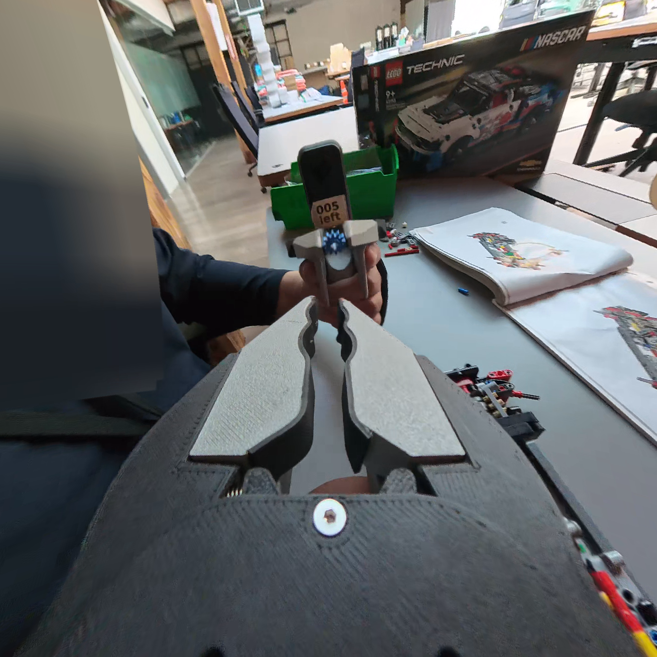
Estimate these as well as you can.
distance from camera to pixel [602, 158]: 2.2 m
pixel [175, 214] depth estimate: 3.5 m
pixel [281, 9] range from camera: 4.8 m
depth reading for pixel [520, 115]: 0.6 m
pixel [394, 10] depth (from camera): 4.9 m
